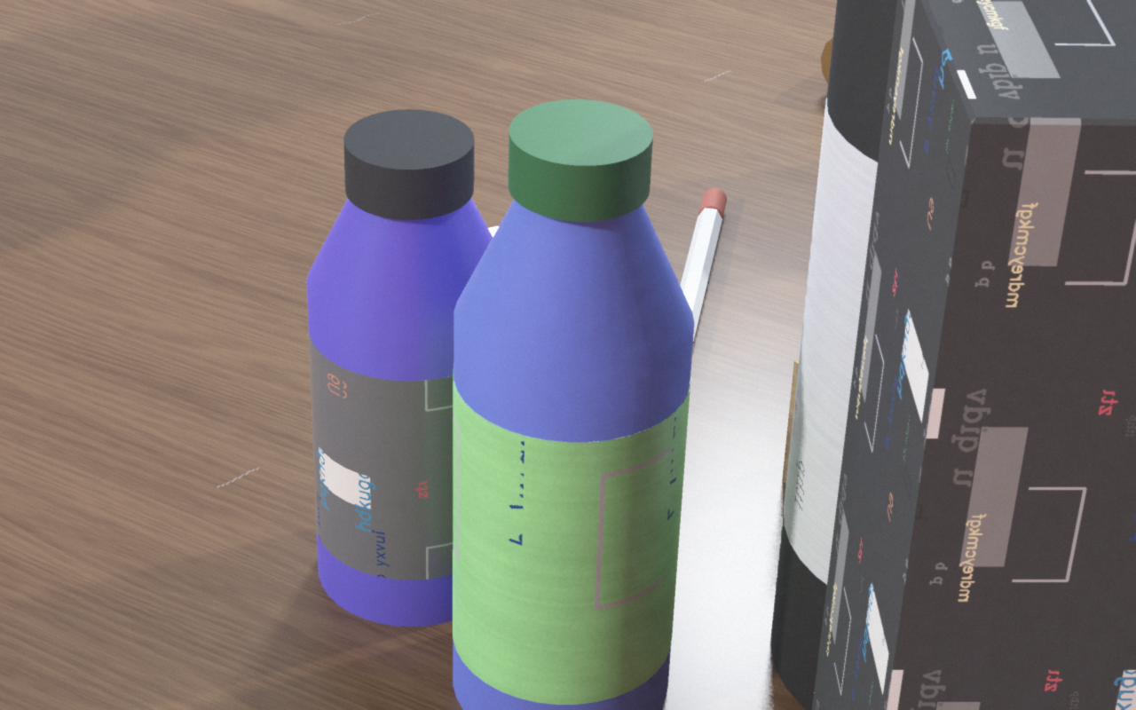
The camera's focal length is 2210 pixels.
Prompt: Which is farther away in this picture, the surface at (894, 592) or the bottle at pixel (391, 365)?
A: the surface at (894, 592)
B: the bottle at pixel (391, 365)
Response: B

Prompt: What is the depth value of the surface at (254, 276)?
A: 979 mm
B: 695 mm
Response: B

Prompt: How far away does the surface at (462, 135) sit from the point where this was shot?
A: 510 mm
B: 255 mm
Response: A

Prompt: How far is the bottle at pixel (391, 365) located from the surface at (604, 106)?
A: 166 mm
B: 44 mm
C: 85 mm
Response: C

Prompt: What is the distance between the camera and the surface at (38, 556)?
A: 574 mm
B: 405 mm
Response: A

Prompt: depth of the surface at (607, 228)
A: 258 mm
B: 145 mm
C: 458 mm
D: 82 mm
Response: C

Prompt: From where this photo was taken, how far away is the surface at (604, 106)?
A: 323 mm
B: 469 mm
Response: B

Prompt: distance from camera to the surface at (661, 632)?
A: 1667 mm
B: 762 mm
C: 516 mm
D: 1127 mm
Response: C

